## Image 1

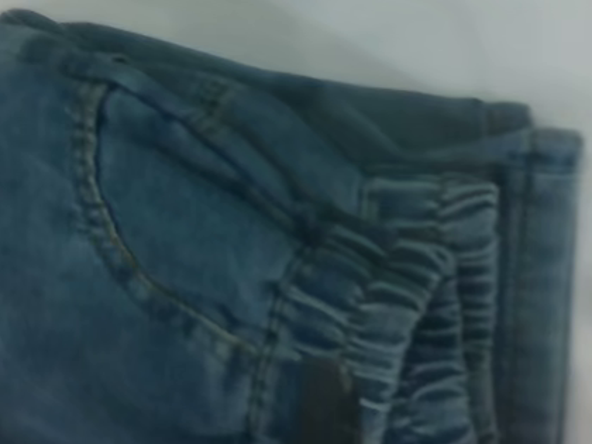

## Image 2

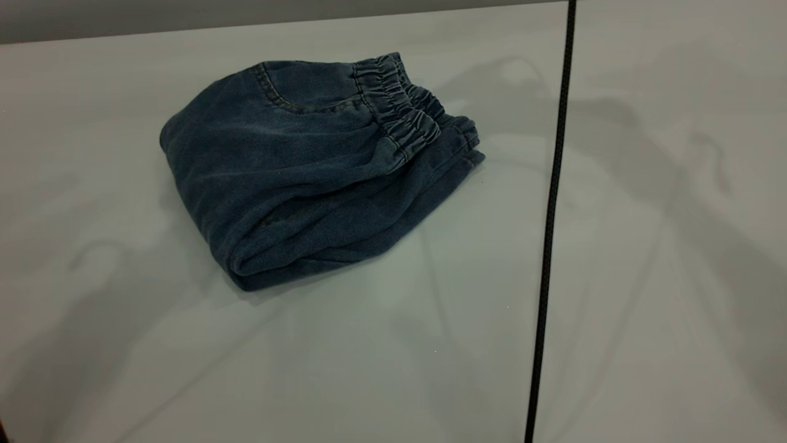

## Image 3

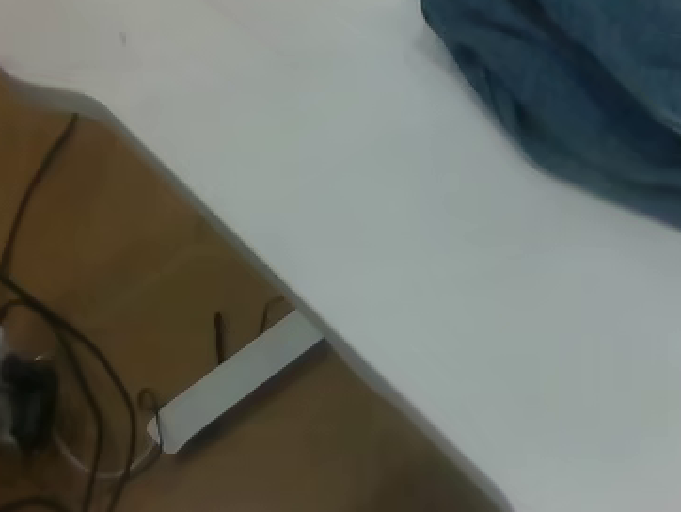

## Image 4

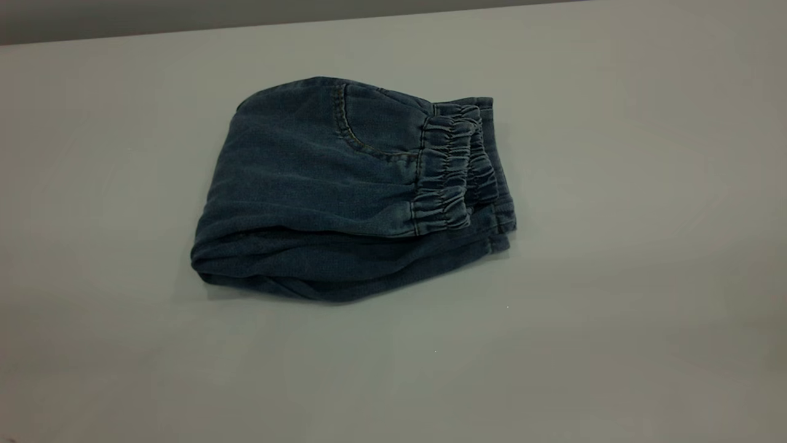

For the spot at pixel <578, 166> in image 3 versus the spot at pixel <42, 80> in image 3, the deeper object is the spot at pixel <42, 80> in image 3.
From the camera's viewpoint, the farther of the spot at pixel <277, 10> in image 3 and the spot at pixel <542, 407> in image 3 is the spot at pixel <277, 10> in image 3.
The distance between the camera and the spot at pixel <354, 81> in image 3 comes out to 0.576 m.
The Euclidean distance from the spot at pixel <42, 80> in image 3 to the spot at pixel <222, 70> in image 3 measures 0.096 m.
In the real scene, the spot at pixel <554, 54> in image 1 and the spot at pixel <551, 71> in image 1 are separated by 0.006 m, point to point.
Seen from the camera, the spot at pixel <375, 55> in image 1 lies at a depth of 0.341 m.
